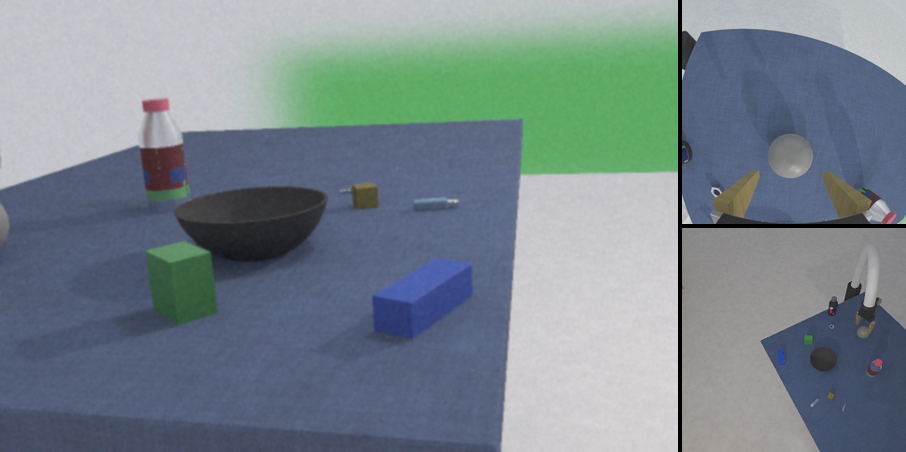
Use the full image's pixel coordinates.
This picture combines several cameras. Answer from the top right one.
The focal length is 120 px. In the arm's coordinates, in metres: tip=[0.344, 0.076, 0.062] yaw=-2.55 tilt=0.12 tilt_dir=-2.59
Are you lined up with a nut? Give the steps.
Nut: at (718, 187)
Where the gripper would land: (790, 171)
Offset right in the picture ≈ -0.134 m
Offset up in the picture ≈ -0.072 m
Picture right, in the arm's axes = (cos(yaw), sin(yaw)) = (cos(-2.55), sin(-2.55)) = (-0.830, -0.558)
Picture up, in the arm's axes = (-sin(yaw), cos(yaw)) = (0.558, -0.830)
Move = offset right * picture right + offset up * picture up = -0.134 * (-0.830, -0.558) + (-0.072) * (0.558, -0.830) = (0.071, 0.135) m
Goal = tip + move = (0.344, 0.076) + (0.071, 0.135) = (0.415, 0.211) m
Distance to move = sqrt(0.071^2 + 0.135^2) = 0.153 m
Lined up (within 0.02 m)? 0.153 >= 0.02, so no
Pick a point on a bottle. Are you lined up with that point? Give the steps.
Bottle: at (877, 206)
Where the gripper would land: (790, 171)
Offset right in the picture ≈ 0.171 m
Offset up in the picture ≈ -0.098 m
Picture right, in the arm's axes = (cos(yaw), sin(yaw)) = (cos(-2.55), sin(-2.55)) = (-0.830, -0.558)
Picture up, in the arm's axes = (-sin(yaw), cos(yaw)) = (0.558, -0.830)
Move = offset right * picture right + offset up * picture up = 0.171 * (-0.830, -0.558) + (-0.098) * (0.558, -0.830) = (-0.197, -0.014) m
Goal = tip + move = (0.344, 0.076) + (-0.197, -0.014) = (0.147, 0.062) m
Distance to move = sqrt((-0.197)^2 + (-0.014)^2) = 0.197 m
Lined up (within 0.02 m)? 0.197 >= 0.02, so no
